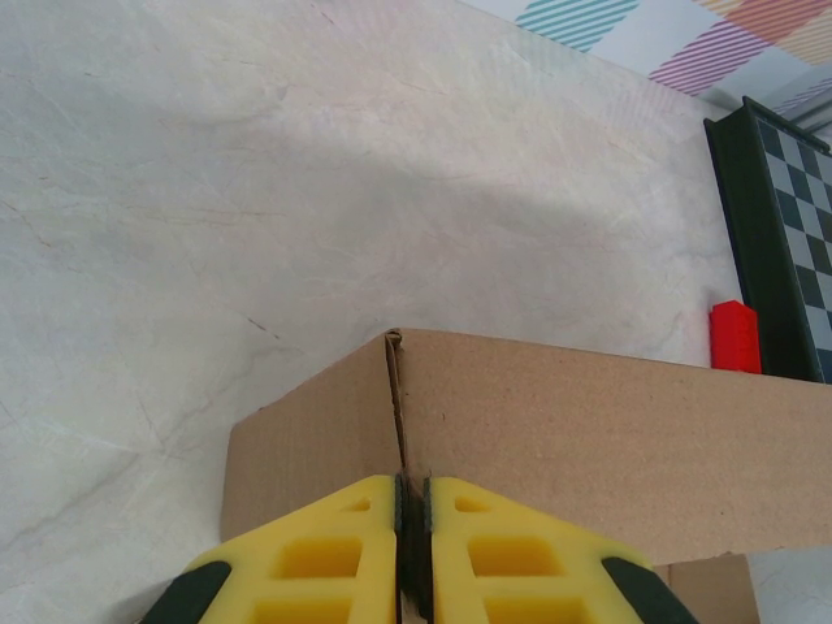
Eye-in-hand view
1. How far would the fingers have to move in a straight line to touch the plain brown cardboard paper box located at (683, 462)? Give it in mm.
Distance from the fingertips to the plain brown cardboard paper box located at (683, 462): 85 millimetres.
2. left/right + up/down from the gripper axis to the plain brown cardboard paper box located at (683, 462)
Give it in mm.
In the end effector's frame, pointing the fingers straight at the plain brown cardboard paper box located at (683, 462) calls for a shift of 73 millimetres right and 23 millimetres down.
